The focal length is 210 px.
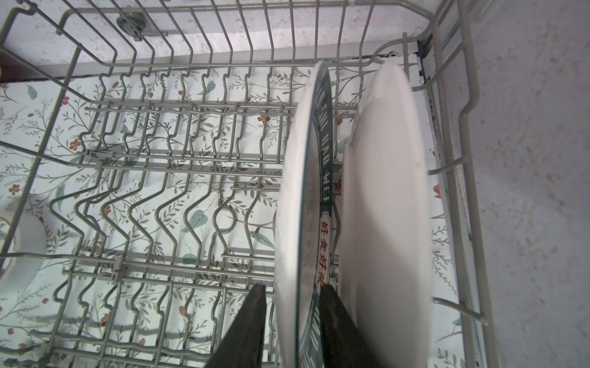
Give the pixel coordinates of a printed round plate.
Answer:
(306, 178)

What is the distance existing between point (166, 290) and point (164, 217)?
7.4 centimetres

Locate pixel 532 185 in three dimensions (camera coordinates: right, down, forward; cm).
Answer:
(22.2, 0.5, 19.0)

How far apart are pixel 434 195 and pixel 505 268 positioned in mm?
100

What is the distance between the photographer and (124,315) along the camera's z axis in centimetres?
21.8

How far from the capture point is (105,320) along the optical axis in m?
0.219

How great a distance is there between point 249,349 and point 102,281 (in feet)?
0.875

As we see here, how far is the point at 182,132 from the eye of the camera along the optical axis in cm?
26.5

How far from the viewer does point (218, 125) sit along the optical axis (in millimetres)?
258

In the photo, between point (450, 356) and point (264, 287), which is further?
point (450, 356)

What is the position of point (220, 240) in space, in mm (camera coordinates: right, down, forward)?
(-80, 64, 227)

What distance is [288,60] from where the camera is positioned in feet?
0.901

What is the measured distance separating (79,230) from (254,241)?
0.205 metres

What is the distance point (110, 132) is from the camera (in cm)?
27.6

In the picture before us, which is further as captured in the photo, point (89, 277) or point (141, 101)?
point (141, 101)

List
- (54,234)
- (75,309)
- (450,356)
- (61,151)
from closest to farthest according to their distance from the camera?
1. (450,356)
2. (75,309)
3. (54,234)
4. (61,151)

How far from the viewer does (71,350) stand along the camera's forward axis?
0.212m

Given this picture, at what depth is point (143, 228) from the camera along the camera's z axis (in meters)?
0.240
